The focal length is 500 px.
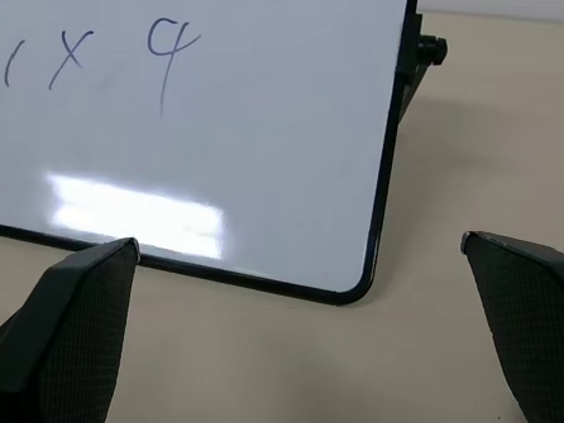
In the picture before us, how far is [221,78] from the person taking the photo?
24.3cm

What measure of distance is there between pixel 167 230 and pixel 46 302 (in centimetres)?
15.9

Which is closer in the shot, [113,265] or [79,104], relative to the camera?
[113,265]

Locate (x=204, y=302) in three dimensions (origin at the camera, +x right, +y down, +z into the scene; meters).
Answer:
(-0.034, 0.039, 0.213)

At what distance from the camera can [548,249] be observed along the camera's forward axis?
0.088 metres

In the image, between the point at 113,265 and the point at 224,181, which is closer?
the point at 113,265

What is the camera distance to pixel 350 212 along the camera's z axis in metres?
0.222

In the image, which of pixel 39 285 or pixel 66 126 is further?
pixel 66 126

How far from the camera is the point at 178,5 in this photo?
0.839ft

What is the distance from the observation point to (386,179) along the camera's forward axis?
225 millimetres

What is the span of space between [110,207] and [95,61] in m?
0.080

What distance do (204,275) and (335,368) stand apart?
70mm

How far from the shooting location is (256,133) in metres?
0.235

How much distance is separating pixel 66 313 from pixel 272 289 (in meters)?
0.153

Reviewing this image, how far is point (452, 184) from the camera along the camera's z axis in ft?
0.925

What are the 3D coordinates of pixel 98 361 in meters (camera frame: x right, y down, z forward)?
(-0.030, 0.024, 0.078)

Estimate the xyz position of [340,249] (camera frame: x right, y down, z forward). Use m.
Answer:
(0.025, 0.016, 0.218)

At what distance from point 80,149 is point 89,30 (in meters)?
0.067

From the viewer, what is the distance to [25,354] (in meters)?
0.060

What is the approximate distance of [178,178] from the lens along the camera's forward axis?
23.2 cm

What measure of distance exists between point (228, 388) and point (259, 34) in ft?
0.548
